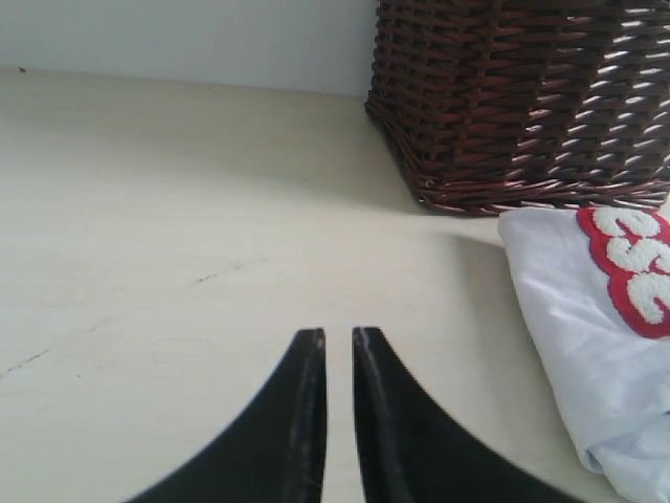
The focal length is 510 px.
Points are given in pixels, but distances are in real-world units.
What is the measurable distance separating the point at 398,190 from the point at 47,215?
305mm

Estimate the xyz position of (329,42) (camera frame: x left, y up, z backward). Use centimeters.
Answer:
(0.5, 22.8, -63.5)

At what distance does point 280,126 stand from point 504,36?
27.8cm

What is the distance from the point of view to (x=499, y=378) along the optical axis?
1.097ft

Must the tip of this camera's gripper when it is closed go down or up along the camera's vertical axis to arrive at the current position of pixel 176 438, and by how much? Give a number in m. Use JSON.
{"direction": "down", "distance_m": 0.080}

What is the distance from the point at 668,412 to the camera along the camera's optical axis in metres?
0.283

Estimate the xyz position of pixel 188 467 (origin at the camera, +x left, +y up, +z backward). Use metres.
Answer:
(0.018, -0.031, -0.067)

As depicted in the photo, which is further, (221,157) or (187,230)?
(221,157)

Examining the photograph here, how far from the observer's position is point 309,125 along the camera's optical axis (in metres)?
0.596

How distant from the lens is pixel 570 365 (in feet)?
1.027

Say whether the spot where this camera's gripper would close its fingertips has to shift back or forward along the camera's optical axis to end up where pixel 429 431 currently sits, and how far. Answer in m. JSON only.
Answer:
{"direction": "back", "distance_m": 0.045}

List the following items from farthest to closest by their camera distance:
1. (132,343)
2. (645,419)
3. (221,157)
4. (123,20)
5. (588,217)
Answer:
(123,20) → (221,157) → (588,217) → (132,343) → (645,419)

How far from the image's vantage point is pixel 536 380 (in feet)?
1.104

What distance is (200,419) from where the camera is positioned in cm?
28.7

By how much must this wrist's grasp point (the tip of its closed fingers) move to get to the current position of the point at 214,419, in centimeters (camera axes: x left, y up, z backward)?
(6.8, -7.4, -16.8)

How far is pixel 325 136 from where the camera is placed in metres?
0.578

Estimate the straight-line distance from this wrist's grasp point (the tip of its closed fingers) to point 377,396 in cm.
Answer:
3.0

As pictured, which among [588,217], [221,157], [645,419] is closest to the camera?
[645,419]

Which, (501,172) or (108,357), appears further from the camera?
(501,172)

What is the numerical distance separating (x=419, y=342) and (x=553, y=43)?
0.240 metres

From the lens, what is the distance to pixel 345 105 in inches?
25.79

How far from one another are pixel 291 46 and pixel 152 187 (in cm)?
27.8

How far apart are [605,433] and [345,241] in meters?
0.225

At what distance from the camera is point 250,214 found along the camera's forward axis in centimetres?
44.4

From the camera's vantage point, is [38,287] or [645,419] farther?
[38,287]

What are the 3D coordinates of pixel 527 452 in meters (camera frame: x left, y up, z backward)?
(-0.110, -0.127, -0.295)

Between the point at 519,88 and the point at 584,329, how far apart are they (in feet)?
0.615
